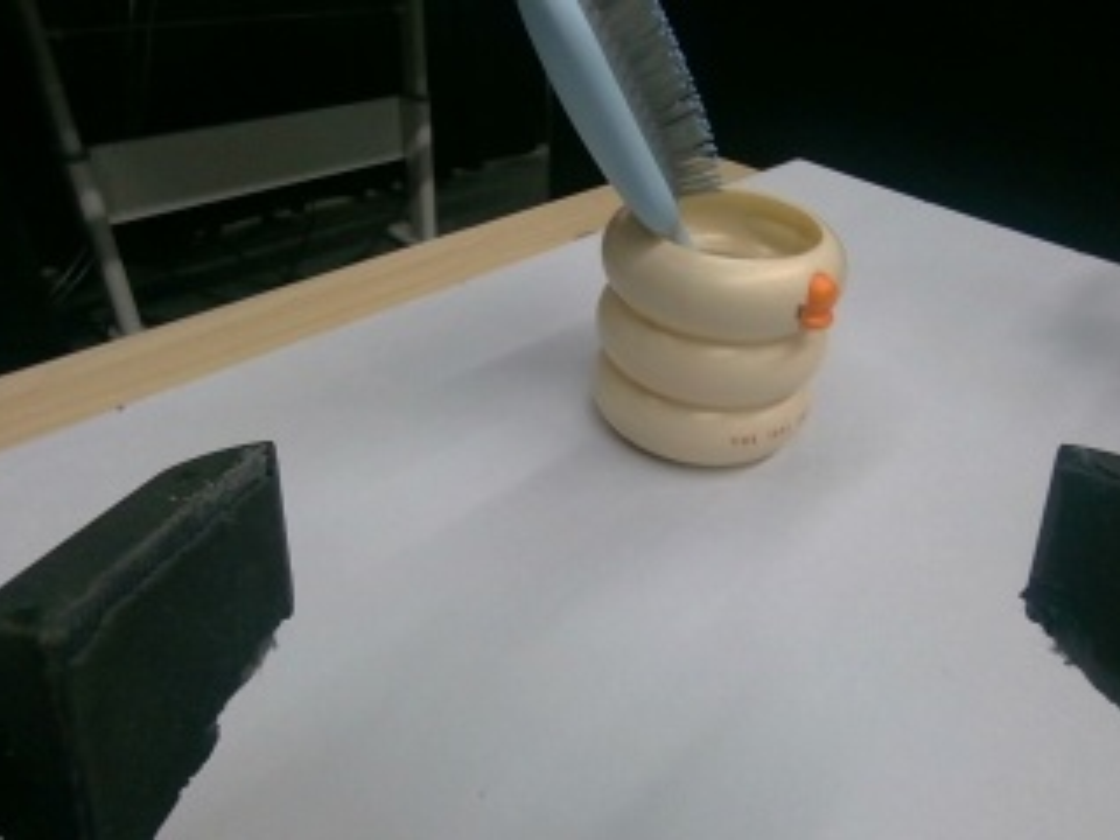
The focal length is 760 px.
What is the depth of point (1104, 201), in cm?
77.5
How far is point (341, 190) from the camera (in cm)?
212.7
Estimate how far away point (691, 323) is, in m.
0.295
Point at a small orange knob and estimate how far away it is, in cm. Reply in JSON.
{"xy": [817, 313], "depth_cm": 29.1}
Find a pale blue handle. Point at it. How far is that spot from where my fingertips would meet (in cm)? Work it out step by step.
Where the fingertips would meet: at (656, 470), depth ≈ 11.4 cm
Pale blue handle: at (589, 78), depth ≈ 23.9 cm
Ahead = object depth - fingertip depth = 23.9 - 11.4 = 12.5 cm
Right of the fingertips ≈ -1.0 cm
Down from the fingertips ≈ -11.5 cm
Total distance = sqrt(ahead^2 + right^2 + down^2) = sqrt(12.5^2 + (-1.0)^2 + (-11.5)^2) = 17.0 cm
